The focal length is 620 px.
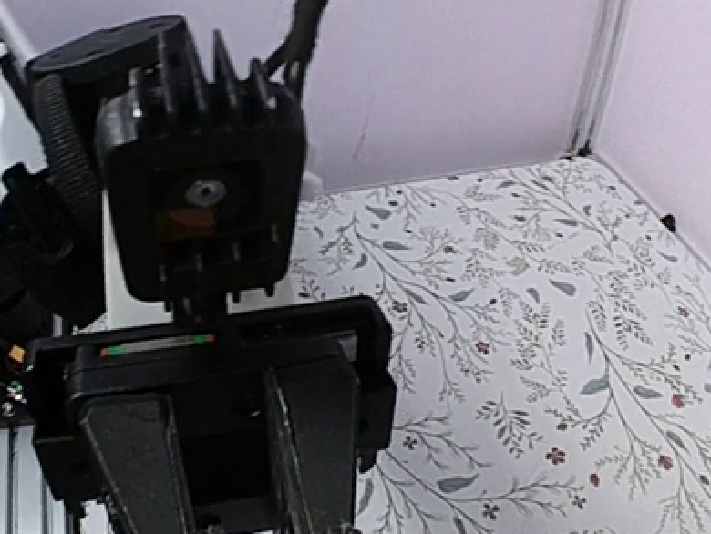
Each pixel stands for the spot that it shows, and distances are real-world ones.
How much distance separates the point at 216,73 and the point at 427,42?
2.203 ft

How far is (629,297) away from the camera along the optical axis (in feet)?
2.08

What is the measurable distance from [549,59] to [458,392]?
500 mm

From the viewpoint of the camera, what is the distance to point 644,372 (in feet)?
1.83

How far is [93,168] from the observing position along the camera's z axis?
0.604 feet

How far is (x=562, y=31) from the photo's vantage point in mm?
769

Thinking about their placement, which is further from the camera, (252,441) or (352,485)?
(252,441)

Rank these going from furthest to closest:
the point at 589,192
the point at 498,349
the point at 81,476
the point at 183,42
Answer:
1. the point at 589,192
2. the point at 498,349
3. the point at 81,476
4. the point at 183,42

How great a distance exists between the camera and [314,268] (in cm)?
63.6

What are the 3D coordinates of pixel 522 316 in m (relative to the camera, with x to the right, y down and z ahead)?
(0.166, 0.049, 0.605)

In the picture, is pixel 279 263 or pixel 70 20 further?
pixel 70 20

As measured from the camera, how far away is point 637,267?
0.67m

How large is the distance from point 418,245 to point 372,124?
0.19 m

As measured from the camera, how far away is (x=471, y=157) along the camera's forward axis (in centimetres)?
86.1

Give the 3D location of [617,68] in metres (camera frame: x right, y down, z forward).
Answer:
(0.376, -0.272, 0.798)

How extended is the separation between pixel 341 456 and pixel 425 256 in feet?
1.77

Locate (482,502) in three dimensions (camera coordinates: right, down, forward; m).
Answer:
(0.101, 0.181, 0.454)

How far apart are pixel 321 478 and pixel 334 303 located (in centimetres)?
5.7

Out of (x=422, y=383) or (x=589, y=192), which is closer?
(x=422, y=383)

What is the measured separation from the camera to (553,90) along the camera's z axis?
830 millimetres

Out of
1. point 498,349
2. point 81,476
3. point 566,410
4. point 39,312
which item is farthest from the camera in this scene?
point 498,349

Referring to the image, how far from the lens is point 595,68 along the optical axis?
0.81 metres

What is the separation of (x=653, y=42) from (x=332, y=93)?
0.43 metres
